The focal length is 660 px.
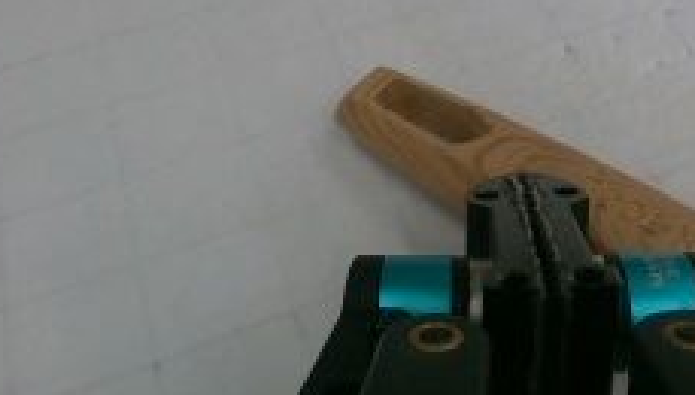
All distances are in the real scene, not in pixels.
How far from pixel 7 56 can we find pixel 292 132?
71 millimetres

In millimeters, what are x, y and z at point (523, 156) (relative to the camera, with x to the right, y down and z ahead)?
(28, -7, 103)

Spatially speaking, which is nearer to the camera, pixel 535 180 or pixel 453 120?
pixel 535 180

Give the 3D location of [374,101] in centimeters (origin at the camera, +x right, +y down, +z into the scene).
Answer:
(0.6, -1.9, 13.0)

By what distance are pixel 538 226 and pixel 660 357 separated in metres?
0.027

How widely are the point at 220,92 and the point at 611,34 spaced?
0.086m

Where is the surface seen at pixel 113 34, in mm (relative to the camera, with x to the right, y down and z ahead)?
(-52, -37, 161)

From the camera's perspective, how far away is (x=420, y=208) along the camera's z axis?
0.409 feet

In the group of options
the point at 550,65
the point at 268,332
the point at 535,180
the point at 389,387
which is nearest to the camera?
the point at 389,387

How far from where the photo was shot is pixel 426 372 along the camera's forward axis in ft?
0.200

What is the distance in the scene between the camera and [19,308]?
0.128m

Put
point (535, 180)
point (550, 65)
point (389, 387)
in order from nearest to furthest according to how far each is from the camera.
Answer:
point (389, 387) → point (535, 180) → point (550, 65)

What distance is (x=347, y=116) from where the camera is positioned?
5.24 inches

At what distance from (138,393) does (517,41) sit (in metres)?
0.102

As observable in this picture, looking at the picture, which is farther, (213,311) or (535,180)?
(213,311)

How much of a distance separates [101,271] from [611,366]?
94 millimetres

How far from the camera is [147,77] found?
15.2 cm

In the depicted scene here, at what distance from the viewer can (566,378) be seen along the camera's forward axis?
0.072 meters

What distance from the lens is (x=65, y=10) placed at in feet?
0.547

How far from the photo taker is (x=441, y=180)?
0.118 m

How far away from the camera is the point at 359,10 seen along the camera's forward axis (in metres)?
0.154

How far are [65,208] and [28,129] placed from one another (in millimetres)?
24

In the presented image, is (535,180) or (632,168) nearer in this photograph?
(535,180)
